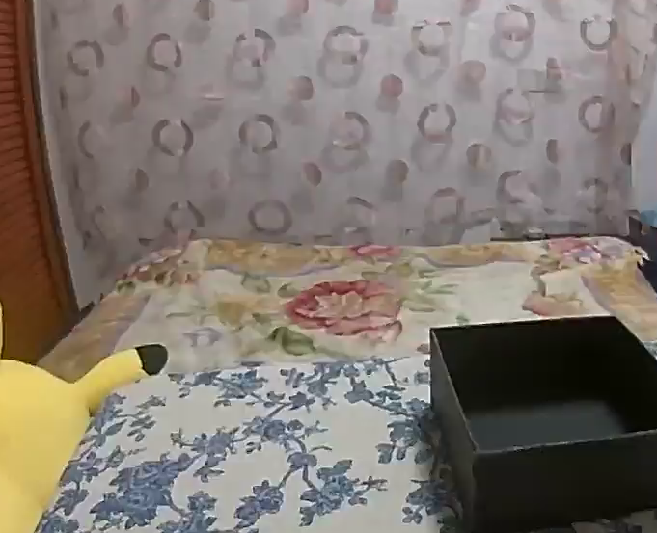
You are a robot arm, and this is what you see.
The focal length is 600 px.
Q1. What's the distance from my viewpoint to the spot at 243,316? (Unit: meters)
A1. 1.22 m.

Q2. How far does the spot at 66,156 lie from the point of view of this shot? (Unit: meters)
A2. 2.16 m.

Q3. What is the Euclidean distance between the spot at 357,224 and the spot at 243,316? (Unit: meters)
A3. 1.11 m.

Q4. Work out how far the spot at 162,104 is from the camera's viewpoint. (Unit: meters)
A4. 2.11 m.

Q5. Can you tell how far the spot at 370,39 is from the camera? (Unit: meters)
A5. 2.04 m.

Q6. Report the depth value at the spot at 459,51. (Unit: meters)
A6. 2.05 m.

